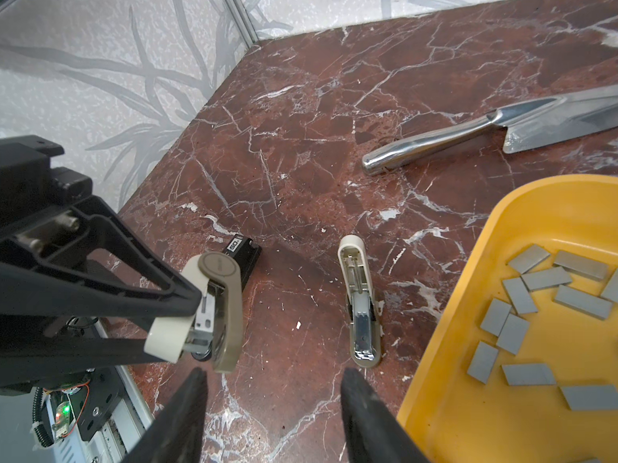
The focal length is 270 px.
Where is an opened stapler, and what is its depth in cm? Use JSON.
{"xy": [360, 309], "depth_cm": 25.3}
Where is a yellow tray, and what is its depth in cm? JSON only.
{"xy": [477, 420], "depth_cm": 19.4}
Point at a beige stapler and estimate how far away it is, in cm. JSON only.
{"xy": [227, 317], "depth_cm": 13.4}
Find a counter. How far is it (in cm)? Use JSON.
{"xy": [311, 131], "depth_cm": 44.4}
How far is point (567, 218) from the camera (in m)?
0.208
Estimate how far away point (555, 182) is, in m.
0.193
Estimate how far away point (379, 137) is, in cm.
37.2
